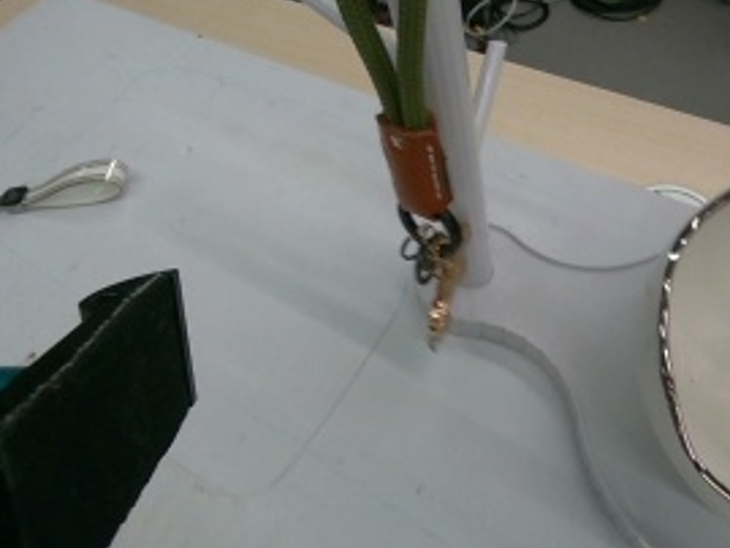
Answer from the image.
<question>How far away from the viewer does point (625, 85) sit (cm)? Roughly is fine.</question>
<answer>117</answer>
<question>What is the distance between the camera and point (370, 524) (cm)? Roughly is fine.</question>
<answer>25</answer>
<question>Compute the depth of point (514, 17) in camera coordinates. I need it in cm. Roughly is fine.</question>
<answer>134</answer>
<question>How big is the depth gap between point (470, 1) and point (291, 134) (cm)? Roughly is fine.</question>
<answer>100</answer>
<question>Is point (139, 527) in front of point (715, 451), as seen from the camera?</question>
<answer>no</answer>
